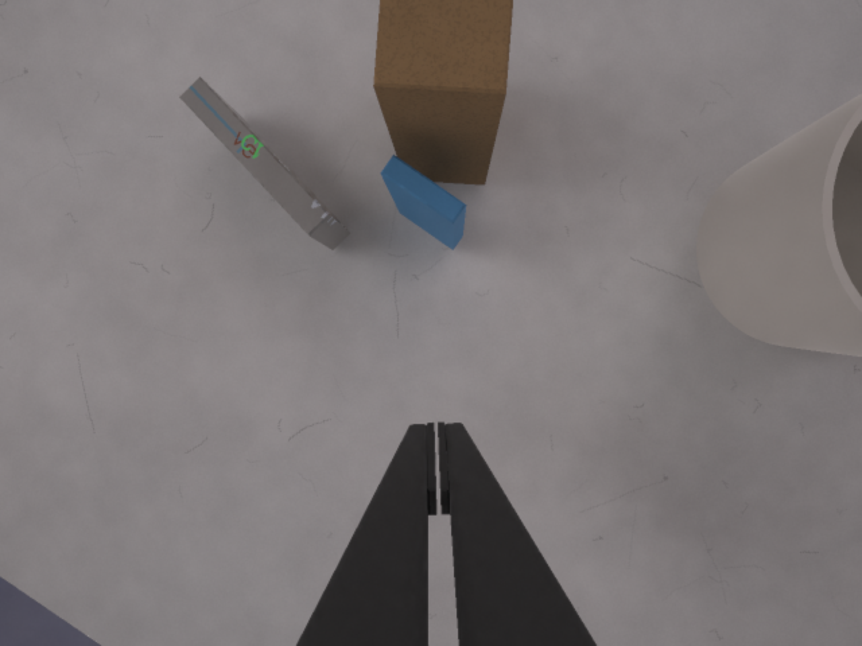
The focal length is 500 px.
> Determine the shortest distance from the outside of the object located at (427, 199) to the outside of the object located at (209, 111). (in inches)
1 inch
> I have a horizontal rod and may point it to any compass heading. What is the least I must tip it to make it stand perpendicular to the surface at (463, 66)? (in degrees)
90°
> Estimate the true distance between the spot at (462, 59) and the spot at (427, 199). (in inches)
2 inches
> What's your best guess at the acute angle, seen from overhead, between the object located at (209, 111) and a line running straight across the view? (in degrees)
47°
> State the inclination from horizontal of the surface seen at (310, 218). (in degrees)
1°
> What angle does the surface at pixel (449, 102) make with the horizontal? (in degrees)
90°
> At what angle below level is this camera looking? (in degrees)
88°
